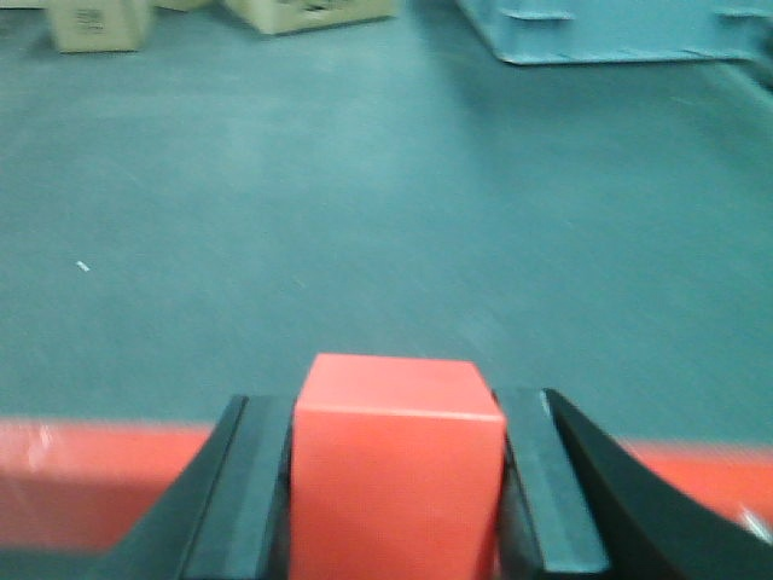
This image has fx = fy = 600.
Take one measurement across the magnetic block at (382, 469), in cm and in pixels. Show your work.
Actual size ≈ 3.6 cm
Endpoints: (293, 466), (501, 475)
Size in pixels = √((501 - 293)² + (475 - 466)²) = 208 px
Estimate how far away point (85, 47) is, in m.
0.88
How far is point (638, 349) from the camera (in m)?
0.44
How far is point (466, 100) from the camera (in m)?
0.78
